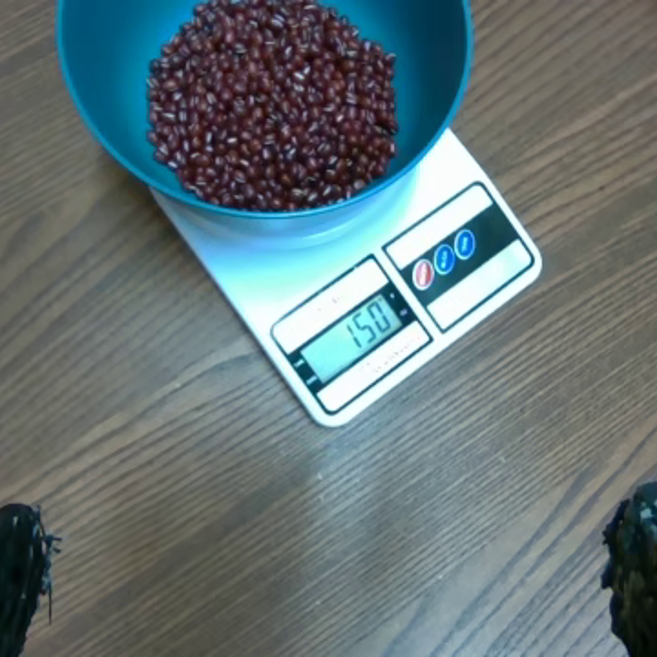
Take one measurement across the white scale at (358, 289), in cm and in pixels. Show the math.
Physical size: about 15.0 cm
Edge pixels: (240, 315), (468, 153)
Size in the image = sqrt((468 - 240)^2 + (315 - 153)^2) = 280 px
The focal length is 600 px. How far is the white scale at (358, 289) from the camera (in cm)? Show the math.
Distance from the camera = focal length * physical size / size in the image = 600 * 15.0 / 280 = 32.1 cm
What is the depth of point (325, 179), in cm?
27.9
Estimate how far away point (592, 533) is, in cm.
31.3
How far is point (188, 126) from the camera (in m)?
0.28
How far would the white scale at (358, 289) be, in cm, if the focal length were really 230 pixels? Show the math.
Distance from the camera = focal length * physical size / size in the image = 230 * 15.0 / 280 = 12.3 cm
